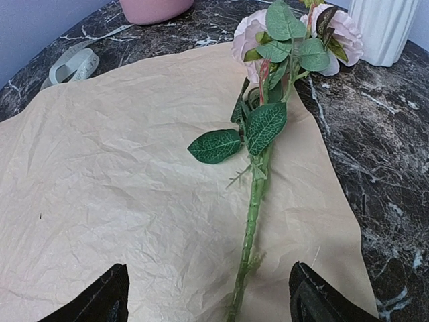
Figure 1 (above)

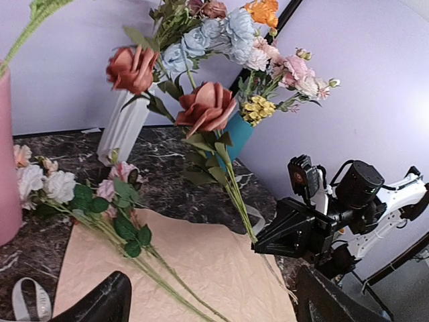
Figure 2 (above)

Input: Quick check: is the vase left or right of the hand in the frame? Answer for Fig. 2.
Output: Left.
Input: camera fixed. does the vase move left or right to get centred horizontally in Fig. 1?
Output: Right.
